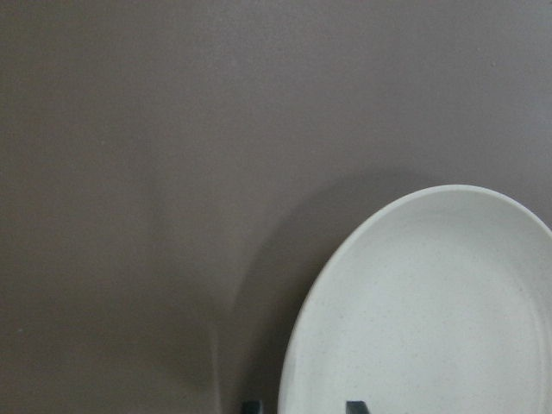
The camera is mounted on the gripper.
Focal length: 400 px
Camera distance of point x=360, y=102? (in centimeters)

21 centimeters.

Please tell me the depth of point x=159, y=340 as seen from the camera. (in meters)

0.16 meters.

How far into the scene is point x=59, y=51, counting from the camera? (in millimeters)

154 millimeters.

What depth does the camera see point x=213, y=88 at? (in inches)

7 inches.

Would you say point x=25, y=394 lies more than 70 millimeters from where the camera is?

Yes.

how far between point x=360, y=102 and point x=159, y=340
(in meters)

0.15 meters.

